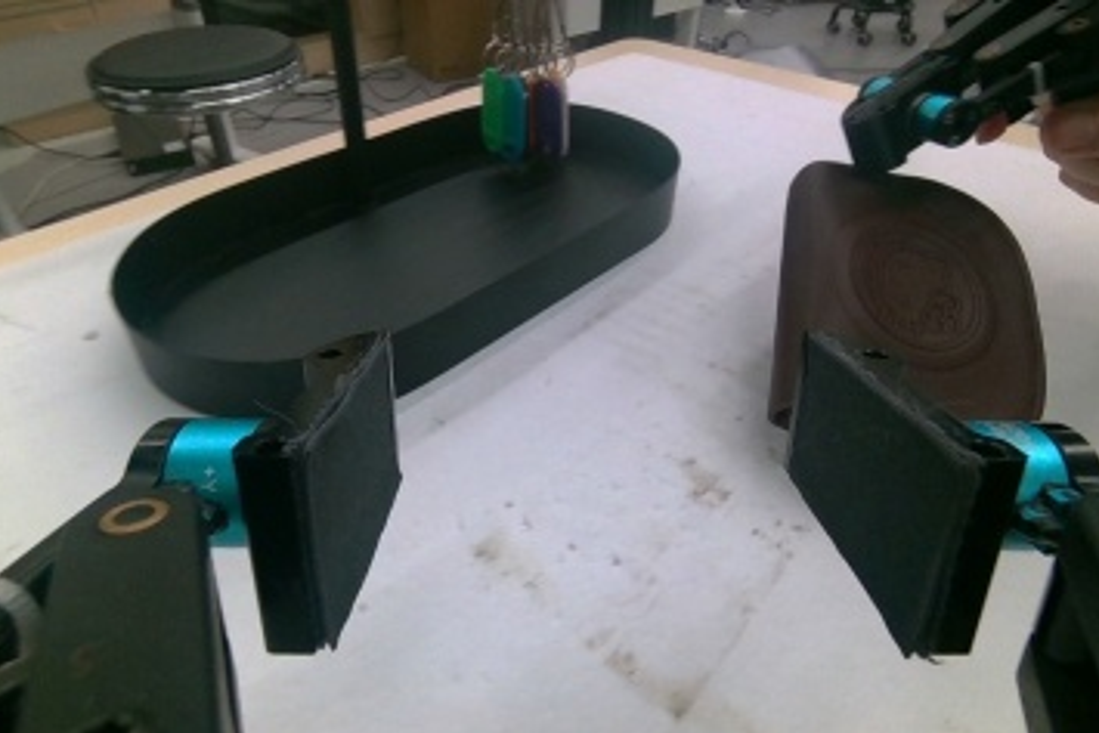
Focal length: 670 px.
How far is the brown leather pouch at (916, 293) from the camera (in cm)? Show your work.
Actual size ≈ 9.0 cm
Edge pixels: (781, 293), (1032, 293)
Size in the image = 1032 − 781 = 251 px
Distance from the camera = focal length × actual size ÷ size in the image = 670 × 9.0 ÷ 251 = 24.0 cm
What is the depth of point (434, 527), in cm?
21.2
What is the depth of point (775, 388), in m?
0.241
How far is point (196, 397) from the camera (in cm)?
24.4
